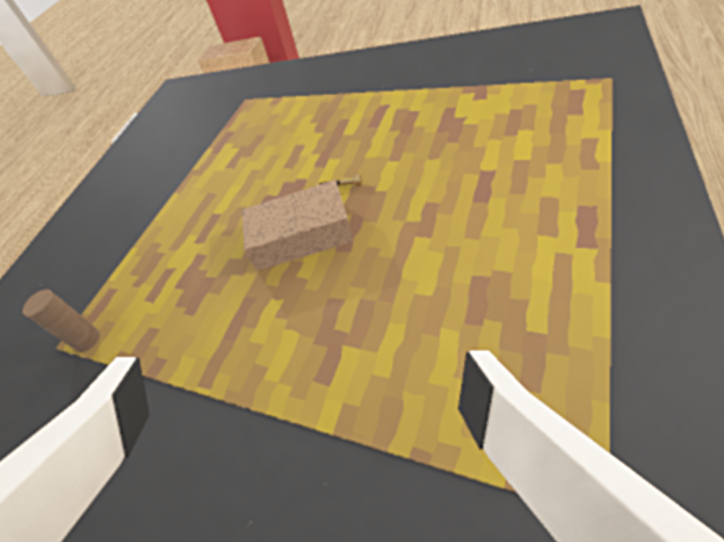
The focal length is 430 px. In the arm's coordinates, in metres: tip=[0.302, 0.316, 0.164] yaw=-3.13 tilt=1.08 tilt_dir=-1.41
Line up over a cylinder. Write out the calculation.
Cylinder: at (61, 320)
Spot straight below the gripper: (376, 492)
Offset right in the image ≈ -0.246 m
Offset up in the image ≈ 0.147 m
Image right, in the arm's axes = (cos(yaw), sin(yaw)) = (cos(-3.13), sin(-3.13)) = (-1.000, -0.012)
Image up, in the arm's axes = (-sin(yaw), cos(yaw)) = (0.012, -1.000)
Move = offset right × image right + offset up × image up = -0.246 × (-1.000, -0.012) + 0.147 × (0.012, -1.000) = (0.248, -0.144) m
Target = tip + move = (0.302, 0.316) + (0.248, -0.144) = (0.550, 0.172) m
Distance to move = √(0.248² + (-0.144)²) = 0.287 m
Lined up to begin with (within 0.02 m)? 0.287 ≥ 0.02, so no
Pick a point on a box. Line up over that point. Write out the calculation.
Box: at (294, 226)
Spot straight below the gripper: (376, 492)
Offset right in the image ≈ -0.041 m
Offset up in the image ≈ 0.213 m
Image right, in the arm's axes = (cos(yaw), sin(yaw)) = (cos(-3.13), sin(-3.13)) = (-1.000, -0.012)
Image up, in the arm's axes = (-sin(yaw), cos(yaw)) = (0.012, -1.000)
Move = offset right × image right + offset up × image up = -0.041 × (-1.000, -0.012) + 0.213 × (0.012, -1.000) = (0.044, -0.213) m
Target = tip + move = (0.302, 0.316) + (0.044, -0.213) = (0.346, 0.103) m
Distance to move = √(0.044² + (-0.213)²) = 0.217 m
Lined up to begin with (within 0.02 m)? 0.217 ≥ 0.02, so no
